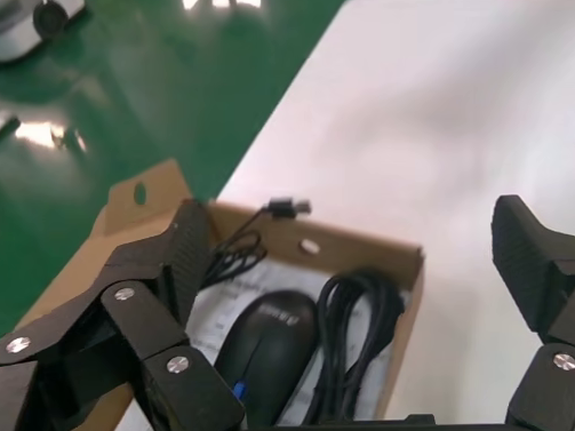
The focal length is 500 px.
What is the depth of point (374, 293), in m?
0.35
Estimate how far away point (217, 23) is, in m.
2.06
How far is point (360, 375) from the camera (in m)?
0.32
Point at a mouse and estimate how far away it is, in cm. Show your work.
Pixel: (271, 340)
Endpoints: (229, 333), (303, 374)
Apparent size = √((303 − 229)² + (374 − 333)²) = 85 px
True size ≈ 5.7 cm
Depth = focal length × true size / apparent size = 500 × 5.7 / 85 = 33.5 cm
